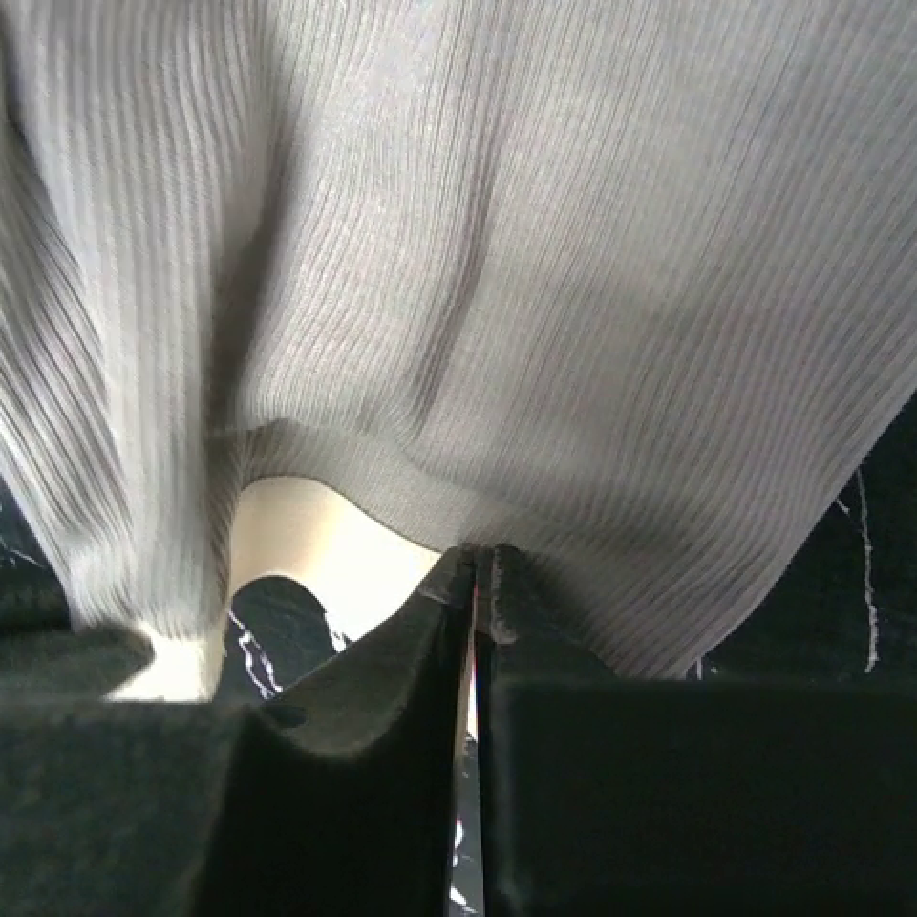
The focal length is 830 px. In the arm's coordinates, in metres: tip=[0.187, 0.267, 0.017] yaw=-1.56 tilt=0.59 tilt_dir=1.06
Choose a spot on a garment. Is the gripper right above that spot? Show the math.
Garment: at (530, 266)
Where the gripper would land: (495, 541)
Offset right in the picture ≈ 0.012 m
Offset up in the picture ≈ 0.058 m
Picture right, in the arm's axes = (cos(yaw), sin(yaw)) = (cos(-1.56), sin(-1.56)) = (0.011, -1.000)
Picture up, in the arm's axes = (-sin(yaw), cos(yaw)) = (1.000, 0.011)
Move = offset right * picture right + offset up * picture up = 0.012 * (0.011, -1.000) + 0.058 * (1.000, 0.011) = (0.058, -0.011) m
New position = tip + move = (0.187, 0.267) + (0.058, -0.011) = (0.245, 0.256) m
Length of the move = sqrt(0.058^2 + (-0.011)^2) = 0.059 m
Lined up (within 0.02 m)? 0.059 >= 0.02, so no
